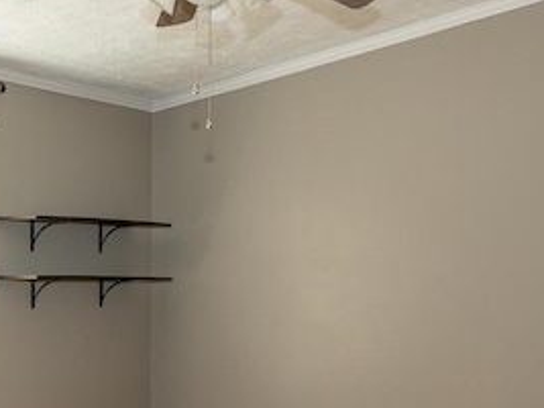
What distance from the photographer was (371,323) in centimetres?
468

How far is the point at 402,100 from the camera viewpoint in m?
4.70

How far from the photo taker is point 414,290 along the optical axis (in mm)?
4574

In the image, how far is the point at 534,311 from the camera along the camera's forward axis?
13.9ft

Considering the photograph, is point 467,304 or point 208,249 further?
point 208,249

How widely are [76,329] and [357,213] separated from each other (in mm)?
1705

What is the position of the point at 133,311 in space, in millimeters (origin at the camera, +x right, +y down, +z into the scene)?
(-856, 661, 5337)

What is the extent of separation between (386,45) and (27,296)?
230cm

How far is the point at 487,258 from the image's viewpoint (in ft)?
14.4

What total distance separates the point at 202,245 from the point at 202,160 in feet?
1.70

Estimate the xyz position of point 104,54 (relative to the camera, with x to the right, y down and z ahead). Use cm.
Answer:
(-87, -77, 455)

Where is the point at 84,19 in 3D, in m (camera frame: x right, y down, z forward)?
(-0.86, -0.83, 4.02)

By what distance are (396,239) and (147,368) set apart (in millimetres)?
1809

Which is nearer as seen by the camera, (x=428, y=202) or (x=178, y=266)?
(x=428, y=202)

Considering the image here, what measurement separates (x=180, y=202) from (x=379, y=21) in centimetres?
168

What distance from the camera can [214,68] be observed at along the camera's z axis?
5042 mm

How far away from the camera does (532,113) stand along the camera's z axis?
14.2 feet

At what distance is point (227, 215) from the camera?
526cm

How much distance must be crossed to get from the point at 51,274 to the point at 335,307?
1.58 m

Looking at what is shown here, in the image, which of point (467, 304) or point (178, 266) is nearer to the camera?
point (467, 304)

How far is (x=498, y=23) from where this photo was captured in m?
4.45
